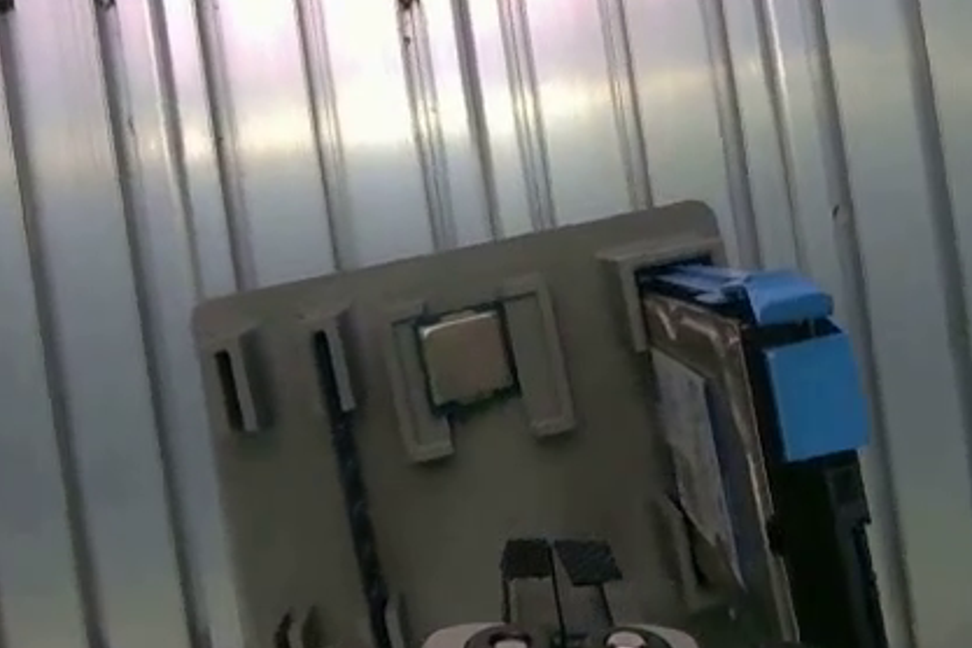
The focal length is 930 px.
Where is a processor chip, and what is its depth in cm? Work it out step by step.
Location: (460, 357)
Edges: (457, 314), (475, 403)
Apparent span = sqrt((475 - 457)^2 + (403 - 314)^2) = 91 px
Real span ≈ 3.4 cm
Distance = focal length * real span / apparent span = 930 * 3.4 / 91 = 34.7 cm
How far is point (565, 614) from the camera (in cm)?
14.0
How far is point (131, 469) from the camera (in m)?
0.364
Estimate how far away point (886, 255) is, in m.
0.370
